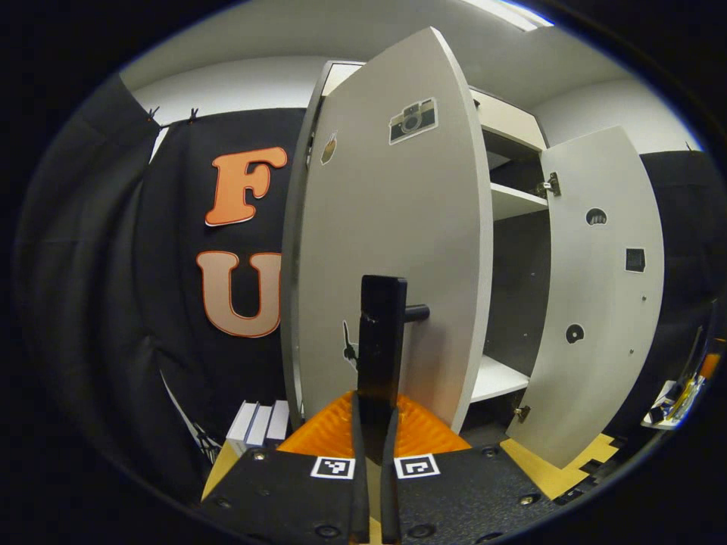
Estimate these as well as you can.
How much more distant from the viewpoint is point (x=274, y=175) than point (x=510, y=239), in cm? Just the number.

4.9

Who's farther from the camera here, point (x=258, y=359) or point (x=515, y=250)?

point (x=258, y=359)

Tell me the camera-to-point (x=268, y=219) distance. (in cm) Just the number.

21.7

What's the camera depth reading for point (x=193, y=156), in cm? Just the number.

19.1

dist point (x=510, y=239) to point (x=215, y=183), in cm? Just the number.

28.3

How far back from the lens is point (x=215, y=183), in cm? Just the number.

20.1

